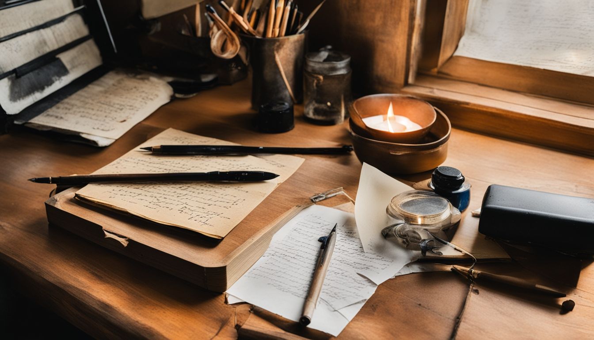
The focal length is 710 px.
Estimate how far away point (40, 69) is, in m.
0.757
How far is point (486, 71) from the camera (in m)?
0.733
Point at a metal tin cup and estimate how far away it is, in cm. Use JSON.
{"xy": [276, 68], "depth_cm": 73.2}
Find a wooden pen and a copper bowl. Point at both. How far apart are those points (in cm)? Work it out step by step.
Wooden pen: pixel (157, 178), depth: about 60.4 cm
Copper bowl: pixel (404, 152), depth: about 60.5 cm
Gap in the image plane: about 21.3 cm
Depth gap = 60.5 - 60.4 = 0.1 cm
Straight-line distance = sqrt(gap in the image plane^2 + depth gap^2) = sqrt(21.3^2 + 0.1^2) = 21.3 cm
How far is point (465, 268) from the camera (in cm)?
51.6
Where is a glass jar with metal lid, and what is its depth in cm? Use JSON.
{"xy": [326, 86], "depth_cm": 71.8}
